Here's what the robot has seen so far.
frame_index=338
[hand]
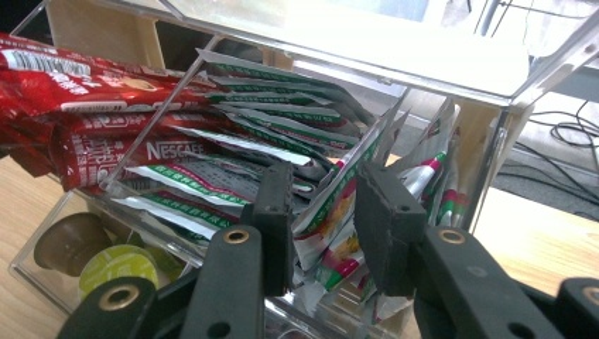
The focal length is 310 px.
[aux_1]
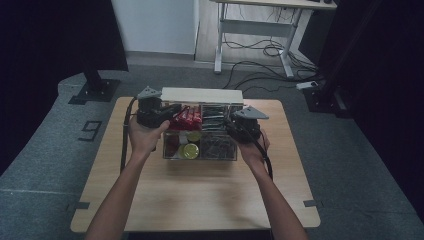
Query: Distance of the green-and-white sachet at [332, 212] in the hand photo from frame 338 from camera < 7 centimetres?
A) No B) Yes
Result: A
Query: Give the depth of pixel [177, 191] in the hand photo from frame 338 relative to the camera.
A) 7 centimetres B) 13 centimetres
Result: B
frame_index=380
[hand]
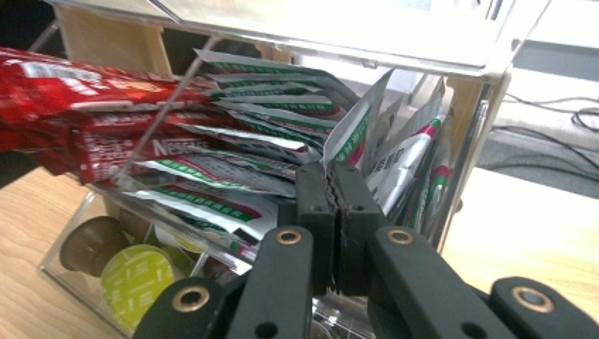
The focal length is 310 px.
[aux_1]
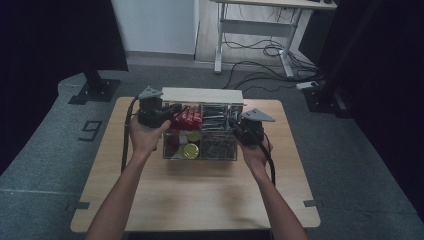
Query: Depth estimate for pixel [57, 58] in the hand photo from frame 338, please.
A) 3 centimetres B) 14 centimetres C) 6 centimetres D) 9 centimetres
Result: B
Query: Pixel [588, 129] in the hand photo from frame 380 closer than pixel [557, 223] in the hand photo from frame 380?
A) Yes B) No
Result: B
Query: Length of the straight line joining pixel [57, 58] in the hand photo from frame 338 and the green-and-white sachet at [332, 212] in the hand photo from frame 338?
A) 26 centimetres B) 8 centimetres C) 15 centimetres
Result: C
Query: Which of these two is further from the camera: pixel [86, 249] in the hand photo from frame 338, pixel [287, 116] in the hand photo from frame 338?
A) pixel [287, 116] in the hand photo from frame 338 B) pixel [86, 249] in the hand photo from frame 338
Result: B
